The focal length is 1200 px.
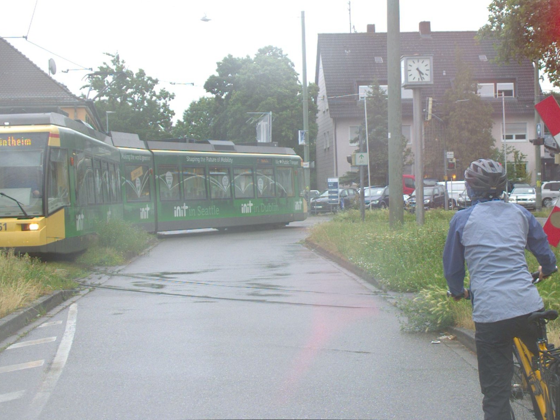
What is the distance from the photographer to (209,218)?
42430 mm

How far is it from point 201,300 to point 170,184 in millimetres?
24052

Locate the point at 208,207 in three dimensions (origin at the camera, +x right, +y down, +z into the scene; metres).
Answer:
(-2.53, -0.10, 42.51)

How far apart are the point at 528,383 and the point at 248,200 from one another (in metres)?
38.4

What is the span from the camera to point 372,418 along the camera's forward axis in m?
7.97

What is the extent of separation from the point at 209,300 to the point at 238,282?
3.33m

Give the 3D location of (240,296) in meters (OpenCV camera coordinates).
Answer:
(-0.56, 1.22, 16.98)

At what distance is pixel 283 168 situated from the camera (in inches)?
1870

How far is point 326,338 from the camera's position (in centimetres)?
1187

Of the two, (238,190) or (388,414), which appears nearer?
(388,414)

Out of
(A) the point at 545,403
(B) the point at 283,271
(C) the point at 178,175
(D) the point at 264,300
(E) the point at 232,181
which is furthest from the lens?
(E) the point at 232,181

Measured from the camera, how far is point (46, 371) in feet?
29.5

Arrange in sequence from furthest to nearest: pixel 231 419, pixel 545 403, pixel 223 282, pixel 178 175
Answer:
pixel 178 175, pixel 223 282, pixel 231 419, pixel 545 403

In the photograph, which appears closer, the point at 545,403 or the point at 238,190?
the point at 545,403

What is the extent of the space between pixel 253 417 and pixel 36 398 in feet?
5.79

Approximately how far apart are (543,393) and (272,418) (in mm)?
2406

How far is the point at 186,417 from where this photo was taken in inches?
315

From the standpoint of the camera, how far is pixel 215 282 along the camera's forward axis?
19.7m

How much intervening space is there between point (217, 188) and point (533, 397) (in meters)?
36.6

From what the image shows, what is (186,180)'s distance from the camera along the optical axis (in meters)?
41.3

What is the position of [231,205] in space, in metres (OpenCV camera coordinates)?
(-1.78, -0.14, 43.71)

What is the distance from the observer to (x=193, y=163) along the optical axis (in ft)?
137

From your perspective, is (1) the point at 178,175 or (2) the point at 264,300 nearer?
(2) the point at 264,300
